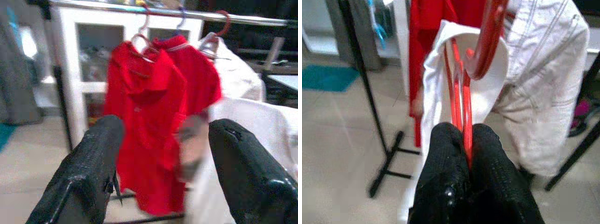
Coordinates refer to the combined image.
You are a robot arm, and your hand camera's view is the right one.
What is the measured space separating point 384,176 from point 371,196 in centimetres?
10.1

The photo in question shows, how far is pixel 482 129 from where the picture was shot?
0.089 m

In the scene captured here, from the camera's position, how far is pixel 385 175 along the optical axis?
92.6cm

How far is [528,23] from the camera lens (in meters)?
0.409

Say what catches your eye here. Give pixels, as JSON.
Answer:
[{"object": "red hanger", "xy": [461, 95]}]

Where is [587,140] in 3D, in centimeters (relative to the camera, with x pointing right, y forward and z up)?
(43.5, 66.5, -9.1)

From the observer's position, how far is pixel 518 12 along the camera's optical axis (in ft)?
1.351

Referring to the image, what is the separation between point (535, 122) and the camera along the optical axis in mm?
497

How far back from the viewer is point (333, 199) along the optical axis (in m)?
0.847

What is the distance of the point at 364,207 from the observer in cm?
82.5

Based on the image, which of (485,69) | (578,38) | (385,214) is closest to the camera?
(485,69)

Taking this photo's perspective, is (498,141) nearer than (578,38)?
Yes

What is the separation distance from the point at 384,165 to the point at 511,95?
2.192 ft

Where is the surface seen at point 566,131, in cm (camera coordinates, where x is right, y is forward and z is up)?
(25.5, 46.1, -4.2)

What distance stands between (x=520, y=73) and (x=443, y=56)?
37.1 centimetres

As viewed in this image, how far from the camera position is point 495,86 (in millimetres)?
159

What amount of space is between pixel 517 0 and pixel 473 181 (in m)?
0.438

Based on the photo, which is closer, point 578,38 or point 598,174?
point 578,38
